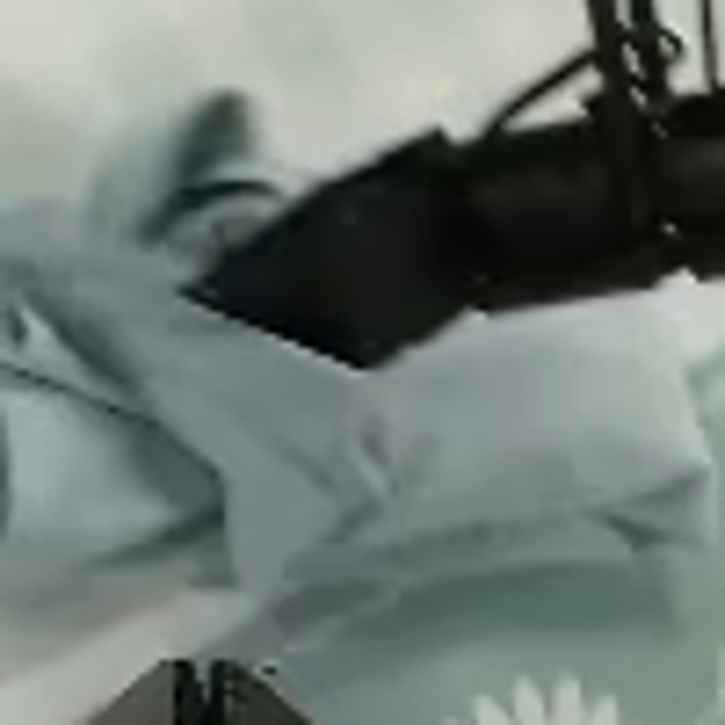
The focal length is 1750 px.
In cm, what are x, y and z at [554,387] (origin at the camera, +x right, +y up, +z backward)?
(8.3, -1.1, -76.3)

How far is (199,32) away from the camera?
2.453 ft

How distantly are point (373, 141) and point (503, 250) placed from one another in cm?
22.9

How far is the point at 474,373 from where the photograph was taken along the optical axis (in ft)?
2.44

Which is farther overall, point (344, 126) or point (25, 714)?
point (344, 126)

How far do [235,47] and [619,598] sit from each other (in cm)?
28.5

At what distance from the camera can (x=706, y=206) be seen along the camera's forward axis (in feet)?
1.70

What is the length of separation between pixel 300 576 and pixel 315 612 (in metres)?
0.01

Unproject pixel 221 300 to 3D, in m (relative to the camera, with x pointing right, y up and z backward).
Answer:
(-0.047, 0.021, -0.581)

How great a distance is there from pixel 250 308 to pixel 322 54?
233 millimetres

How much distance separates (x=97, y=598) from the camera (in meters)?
0.62

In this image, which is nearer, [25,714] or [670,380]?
[25,714]

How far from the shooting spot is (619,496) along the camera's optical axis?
29.70 inches

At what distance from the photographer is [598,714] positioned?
705 millimetres

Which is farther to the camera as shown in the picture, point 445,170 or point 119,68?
point 119,68

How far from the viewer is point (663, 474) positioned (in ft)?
2.53

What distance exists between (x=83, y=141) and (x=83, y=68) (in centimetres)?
3.4

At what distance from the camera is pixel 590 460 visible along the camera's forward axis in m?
0.76

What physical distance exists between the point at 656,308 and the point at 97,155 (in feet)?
0.88

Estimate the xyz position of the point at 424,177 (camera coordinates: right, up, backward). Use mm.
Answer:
(19, 58, -550)

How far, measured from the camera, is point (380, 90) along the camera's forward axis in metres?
0.78
